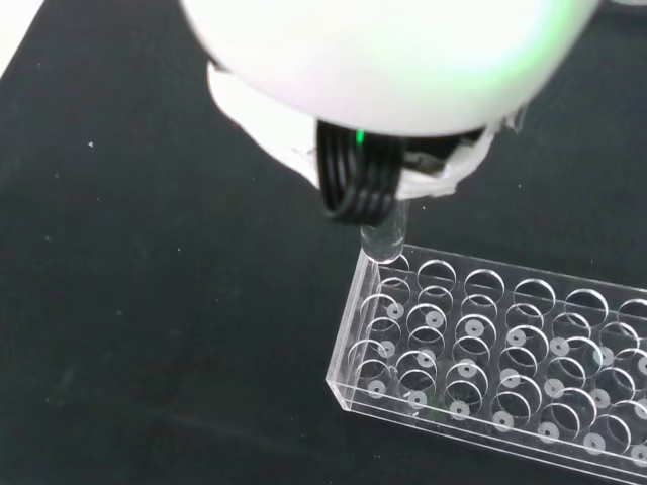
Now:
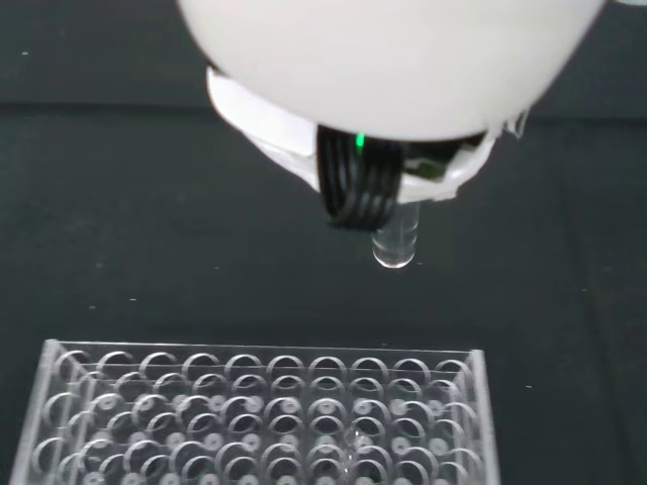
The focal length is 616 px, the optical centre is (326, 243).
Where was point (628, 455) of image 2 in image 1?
out of view
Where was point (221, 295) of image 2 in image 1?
[526, 228]
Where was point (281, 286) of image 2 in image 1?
[599, 228]
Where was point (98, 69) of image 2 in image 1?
out of view
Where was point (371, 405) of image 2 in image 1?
out of view
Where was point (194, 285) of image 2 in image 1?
[495, 212]
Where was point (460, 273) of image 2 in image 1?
out of view
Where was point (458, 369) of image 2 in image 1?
out of view
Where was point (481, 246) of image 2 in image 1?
out of view
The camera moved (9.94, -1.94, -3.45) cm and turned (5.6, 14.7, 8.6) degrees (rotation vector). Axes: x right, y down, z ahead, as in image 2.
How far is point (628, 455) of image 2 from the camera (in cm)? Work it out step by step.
In image 1: out of view, so can't triangulate
Depth ~ 40.6 cm
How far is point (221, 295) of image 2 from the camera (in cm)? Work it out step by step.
In image 1: (526, 228)
Lens distortion: small
With the camera's turn undone = (526, 228) rotated by (-5.6, -14.7, -8.6) degrees = (362, 271)
Disparity in x = 362 - 221 = 141 px
Pixels from centre = 362 - 326 = 36 px
Depth = (focal length * move right - pixels from centre * move ahead) / disparity = (616 * 9.94 - 36 * (-3.45)) / 141 = (6123.04 - (-124.2)) / 141 = 6247.24 / 141 = 44.3 cm
